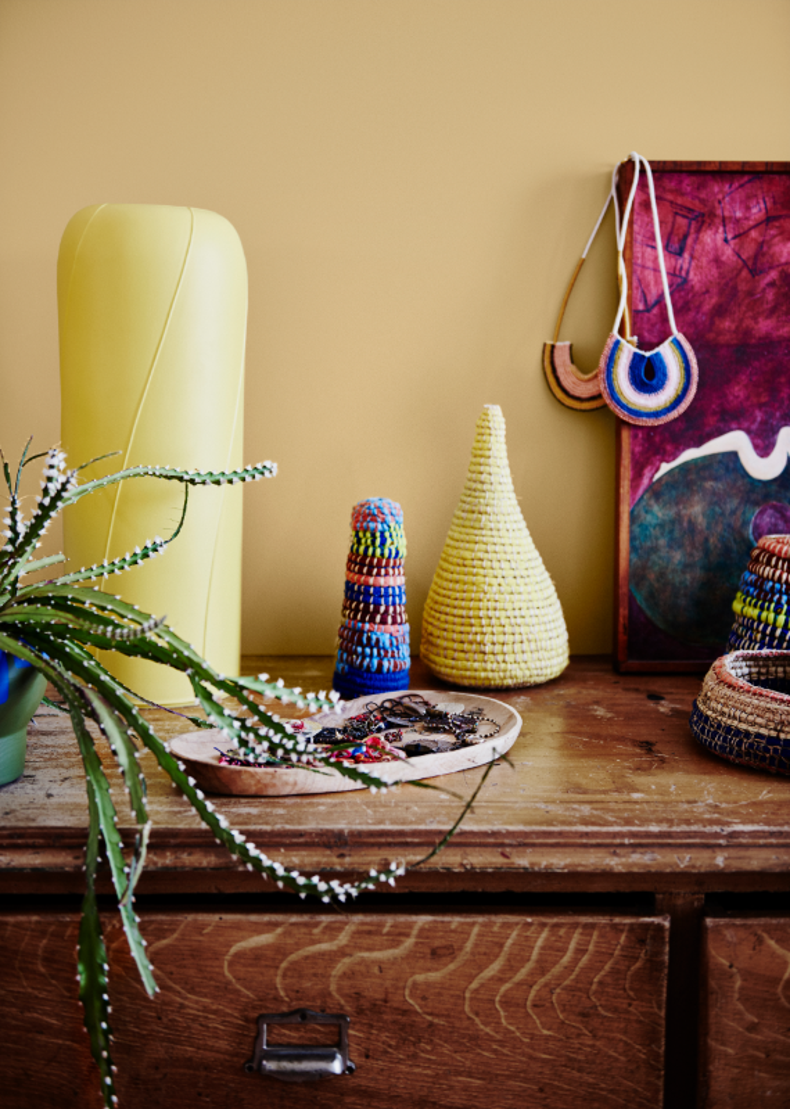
Query: The beaded woven necklace at (563,352) width? A rough figure will do. Say it as you would aloud.
Result: Seventy-six millimetres.
Query: Before I do anything, I need to know how wide the smooth ceramic vase at (158,416) is. A rough figure will do. Say it as you would aloud.
Result: One hundred fifty-seven millimetres.
Query: how long is the thing, the beaded woven necklace at (563,352)
A rough figure will do. Say it as you would aloud.
Result: Two hundred fifty-six millimetres.
Query: what depth is the wooden tray at (331,778) at
A rough figure will do. Say it as you would aloud.
Result: Eight hundred twenty-two millimetres.
Query: Estimate the distance from the camera to the smooth ceramic vase at (158,416). A rough figure will do. Say it as you would aloud.
Result: Nine hundred forty-nine millimetres.
Query: how long the smooth ceramic vase at (158,416) in real life
A rough figure will do. Say it as you would aloud.
Result: Four hundred thirty-eight millimetres.
Query: Need depth of the beaded woven necklace at (563,352) from the camera. A rough figure will do. Say it as you would aloud.
Result: One thousand one hundred forty-one millimetres.
